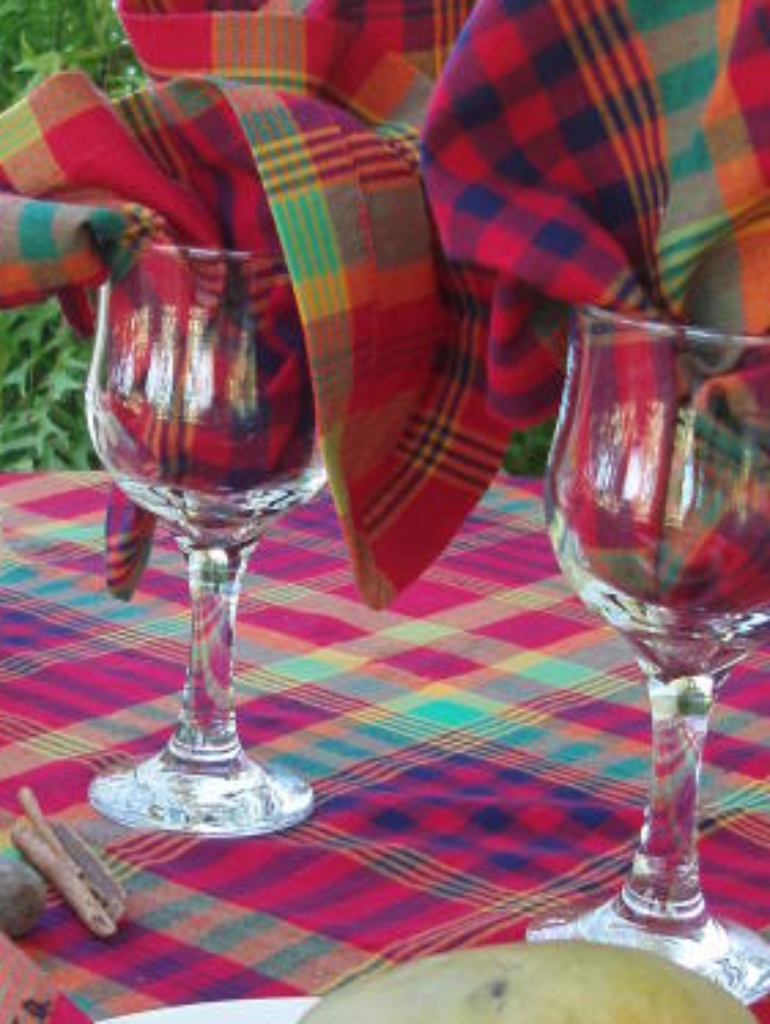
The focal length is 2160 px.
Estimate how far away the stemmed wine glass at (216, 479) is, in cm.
79.0
